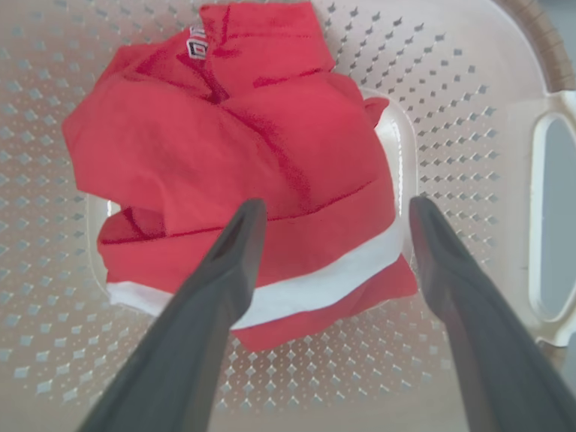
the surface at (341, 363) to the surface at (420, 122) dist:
0.186 m
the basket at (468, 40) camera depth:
0.184 m
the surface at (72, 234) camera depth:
0.264 m
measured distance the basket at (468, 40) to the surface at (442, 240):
0.155 m
